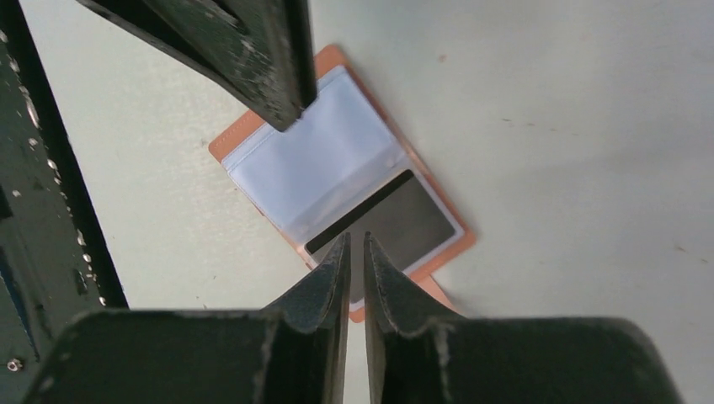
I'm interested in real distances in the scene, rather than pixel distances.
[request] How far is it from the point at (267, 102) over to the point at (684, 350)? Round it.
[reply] 34 centimeters or so.
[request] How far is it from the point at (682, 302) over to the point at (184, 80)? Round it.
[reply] 38 centimeters or so.
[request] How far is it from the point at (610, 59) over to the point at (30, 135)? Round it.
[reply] 37 centimeters or so.
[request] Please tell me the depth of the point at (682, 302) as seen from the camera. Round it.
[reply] It's 26 centimeters away.
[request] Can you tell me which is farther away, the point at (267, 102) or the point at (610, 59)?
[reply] Looks like the point at (610, 59).
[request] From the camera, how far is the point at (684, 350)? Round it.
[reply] That's 27 centimeters.
